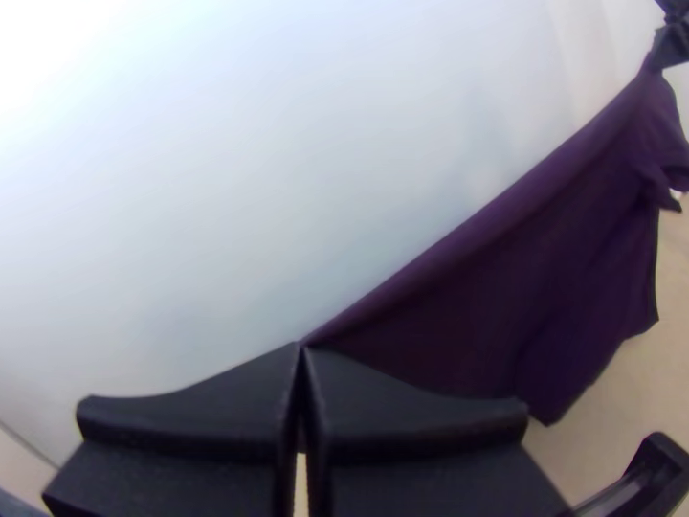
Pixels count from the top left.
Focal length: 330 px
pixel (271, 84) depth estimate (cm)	42.9
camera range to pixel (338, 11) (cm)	43.2
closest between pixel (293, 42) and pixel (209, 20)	pixel (209, 20)
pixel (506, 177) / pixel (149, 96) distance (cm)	80.4
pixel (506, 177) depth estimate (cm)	77.4
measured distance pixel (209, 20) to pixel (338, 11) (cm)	21.1
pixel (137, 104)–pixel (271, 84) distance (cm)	19.5
